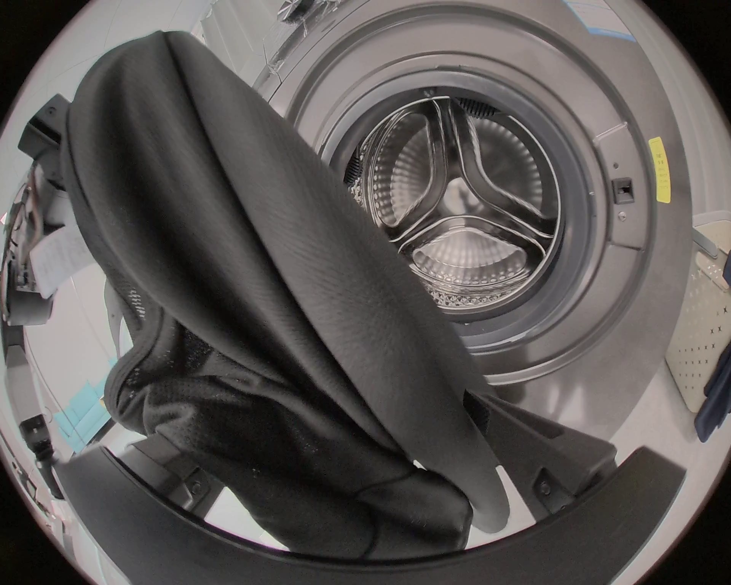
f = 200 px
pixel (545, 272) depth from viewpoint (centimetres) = 19
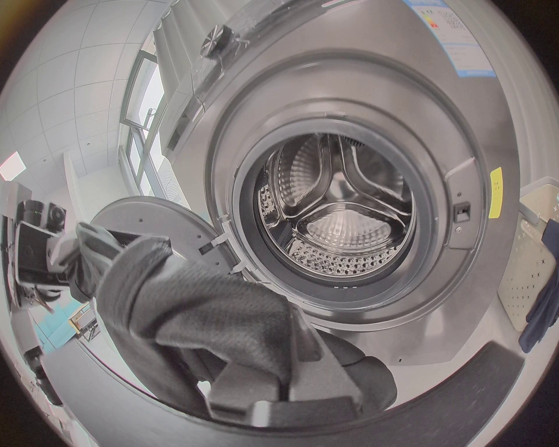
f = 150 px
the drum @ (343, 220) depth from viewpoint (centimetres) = 48
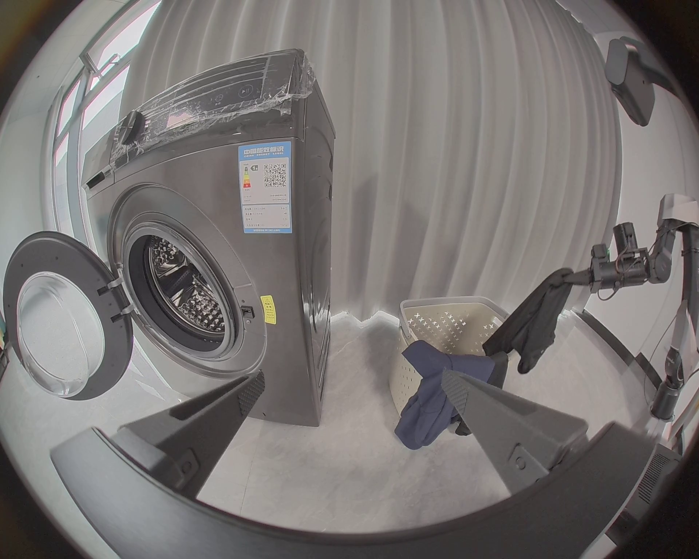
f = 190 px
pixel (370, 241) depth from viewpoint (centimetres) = 77
